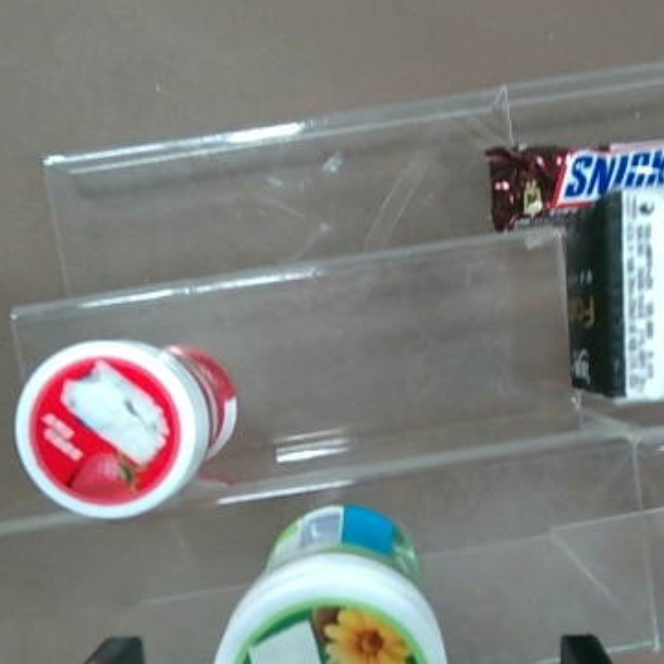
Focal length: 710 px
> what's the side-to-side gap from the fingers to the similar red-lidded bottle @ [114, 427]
left 7.6 centimetres
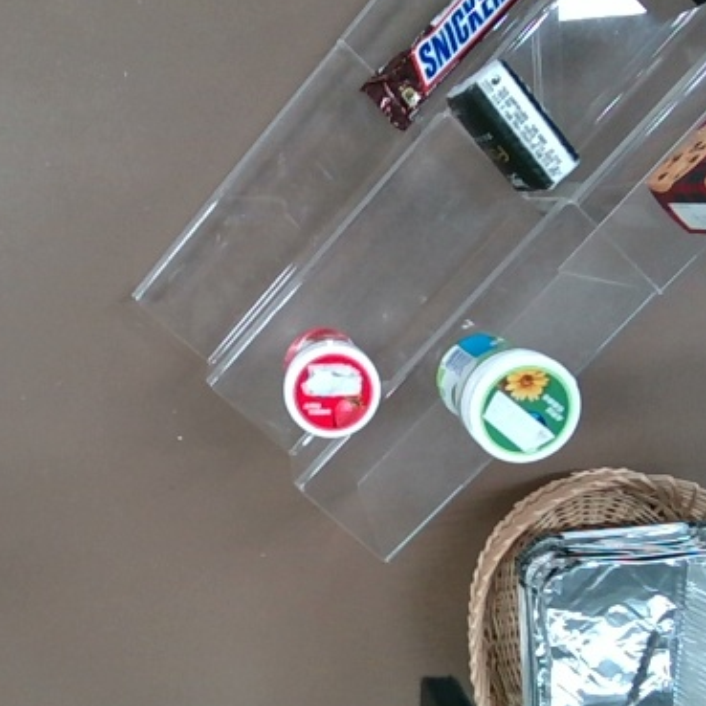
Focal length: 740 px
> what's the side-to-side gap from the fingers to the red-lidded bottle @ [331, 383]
right 5.2 centimetres
